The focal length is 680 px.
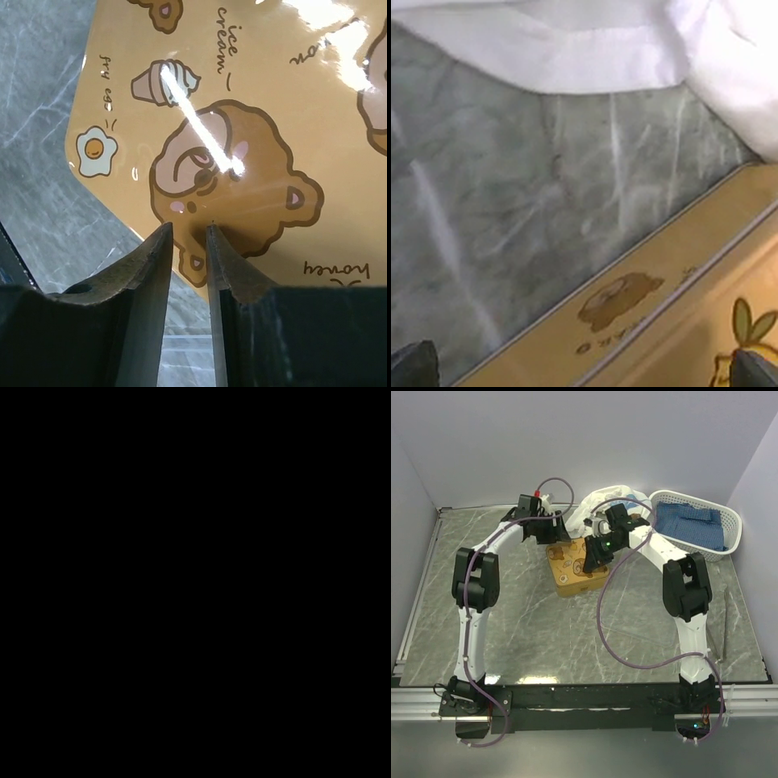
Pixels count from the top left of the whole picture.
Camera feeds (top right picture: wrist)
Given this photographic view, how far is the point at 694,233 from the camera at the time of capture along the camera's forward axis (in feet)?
0.68

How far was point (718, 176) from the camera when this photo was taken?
0.24 m

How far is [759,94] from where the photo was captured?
0.732 feet

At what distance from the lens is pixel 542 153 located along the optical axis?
207 millimetres

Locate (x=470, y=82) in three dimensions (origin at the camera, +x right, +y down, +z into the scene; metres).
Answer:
(-0.032, -0.030, 0.195)

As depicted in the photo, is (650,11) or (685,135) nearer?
(650,11)

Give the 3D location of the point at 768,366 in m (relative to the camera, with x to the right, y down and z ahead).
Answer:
(0.035, 0.033, 0.124)

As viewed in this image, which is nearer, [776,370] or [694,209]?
[776,370]

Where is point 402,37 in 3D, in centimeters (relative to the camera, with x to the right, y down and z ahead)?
(-4.8, -4.0, 18.6)

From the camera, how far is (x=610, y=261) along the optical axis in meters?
0.22

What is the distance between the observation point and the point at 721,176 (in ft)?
0.79

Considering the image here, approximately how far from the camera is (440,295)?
0.19m

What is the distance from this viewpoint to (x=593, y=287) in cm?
20.9

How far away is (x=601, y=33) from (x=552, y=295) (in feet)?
0.26

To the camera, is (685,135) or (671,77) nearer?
(671,77)

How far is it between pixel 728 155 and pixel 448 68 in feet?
0.33

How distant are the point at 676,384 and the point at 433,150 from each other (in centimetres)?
9.2

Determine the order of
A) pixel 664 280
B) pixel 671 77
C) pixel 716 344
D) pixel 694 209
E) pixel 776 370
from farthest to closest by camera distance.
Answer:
1. pixel 694 209
2. pixel 671 77
3. pixel 664 280
4. pixel 716 344
5. pixel 776 370

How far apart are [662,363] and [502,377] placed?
0.05 meters

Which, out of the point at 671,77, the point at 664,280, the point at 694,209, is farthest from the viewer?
the point at 694,209

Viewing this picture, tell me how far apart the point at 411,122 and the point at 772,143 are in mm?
120

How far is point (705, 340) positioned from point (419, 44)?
4.26 inches

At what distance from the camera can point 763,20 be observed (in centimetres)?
21.4
